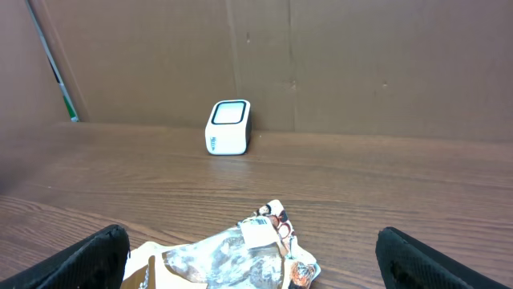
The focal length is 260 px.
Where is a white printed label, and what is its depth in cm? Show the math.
Position in the image: (259, 232)
Opposite edges: (243, 237), (273, 227)
Span in pixels = √((273 − 243)² + (237 − 227)²) = 32 px
True span ≈ 3.7 cm
Depth = focal length × true span ÷ span in pixels = 260 × 3.7 ÷ 32 = 30.1 cm
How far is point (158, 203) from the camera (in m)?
0.43
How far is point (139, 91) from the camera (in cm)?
80.6
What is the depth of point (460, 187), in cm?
39.1
